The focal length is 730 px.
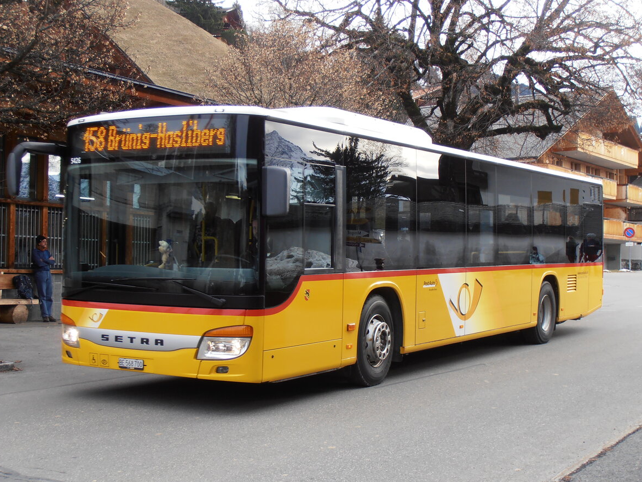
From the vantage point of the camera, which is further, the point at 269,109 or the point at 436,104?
the point at 436,104

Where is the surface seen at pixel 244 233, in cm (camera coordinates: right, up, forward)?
(-69, 7, 662)

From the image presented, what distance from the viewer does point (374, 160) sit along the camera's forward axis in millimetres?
8416

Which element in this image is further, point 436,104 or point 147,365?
point 436,104

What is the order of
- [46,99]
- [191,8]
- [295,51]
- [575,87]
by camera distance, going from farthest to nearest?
[191,8] → [575,87] → [295,51] → [46,99]

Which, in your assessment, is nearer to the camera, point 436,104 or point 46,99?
point 46,99

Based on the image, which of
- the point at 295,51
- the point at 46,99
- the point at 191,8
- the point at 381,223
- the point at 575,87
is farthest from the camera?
the point at 191,8

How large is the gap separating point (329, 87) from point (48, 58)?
766 centimetres

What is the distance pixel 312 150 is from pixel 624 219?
6254 cm

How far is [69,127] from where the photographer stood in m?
7.45

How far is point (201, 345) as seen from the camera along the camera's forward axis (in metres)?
6.64

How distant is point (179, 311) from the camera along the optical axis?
6688 mm

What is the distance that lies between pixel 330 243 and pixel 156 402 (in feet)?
7.88

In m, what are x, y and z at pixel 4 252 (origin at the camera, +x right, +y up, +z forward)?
(-6.22, -0.22, 14.32)

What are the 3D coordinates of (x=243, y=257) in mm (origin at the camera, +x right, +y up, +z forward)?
(-707, -152, 6614)

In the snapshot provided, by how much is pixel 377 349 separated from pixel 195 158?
10.3ft

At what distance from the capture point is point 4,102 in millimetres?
11727

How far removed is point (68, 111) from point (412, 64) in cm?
1391

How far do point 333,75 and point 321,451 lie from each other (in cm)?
1298

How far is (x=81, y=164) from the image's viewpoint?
24.2ft

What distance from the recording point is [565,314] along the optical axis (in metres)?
13.5

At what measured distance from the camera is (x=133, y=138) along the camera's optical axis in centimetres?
708

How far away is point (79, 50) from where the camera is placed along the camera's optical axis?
11.6 m
